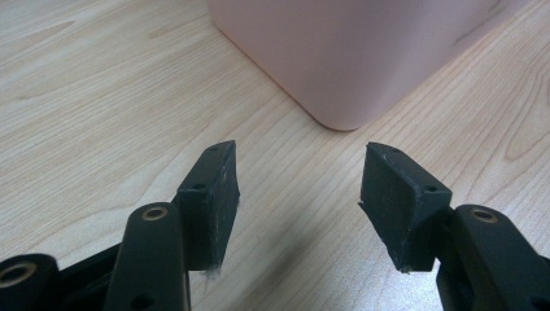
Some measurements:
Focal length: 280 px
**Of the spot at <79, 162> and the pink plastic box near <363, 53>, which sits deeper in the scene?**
The spot at <79, 162> is further away.

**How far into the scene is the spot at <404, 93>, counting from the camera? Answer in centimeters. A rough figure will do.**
Approximately 18 centimeters.

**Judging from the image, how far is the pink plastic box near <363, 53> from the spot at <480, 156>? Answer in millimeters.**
Somewhere around 103 millimeters.

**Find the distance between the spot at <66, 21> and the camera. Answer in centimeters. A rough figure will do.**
Roughly 21 centimeters from the viewpoint.

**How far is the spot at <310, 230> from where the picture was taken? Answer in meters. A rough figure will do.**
It's roughly 0.14 meters from the lens.

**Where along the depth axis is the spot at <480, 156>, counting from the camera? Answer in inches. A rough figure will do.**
It's about 6 inches away.

